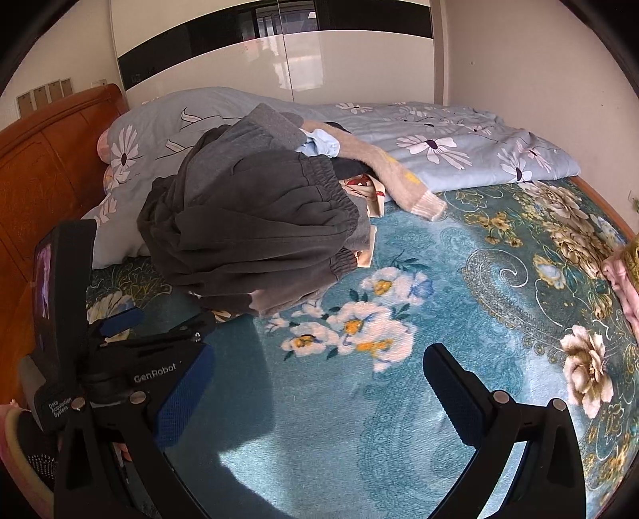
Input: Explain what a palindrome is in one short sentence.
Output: A palindrome is a word or phrase that reads the same forwards and backwards.
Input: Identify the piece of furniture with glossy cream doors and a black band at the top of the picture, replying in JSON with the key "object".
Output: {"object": "wardrobe"}
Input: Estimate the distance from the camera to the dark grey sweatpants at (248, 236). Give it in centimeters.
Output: 29.4
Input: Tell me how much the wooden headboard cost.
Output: Can't tell from the photo.
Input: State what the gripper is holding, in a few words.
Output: Nothing; its jaws are empty.
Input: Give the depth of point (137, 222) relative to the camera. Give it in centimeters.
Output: 44.1
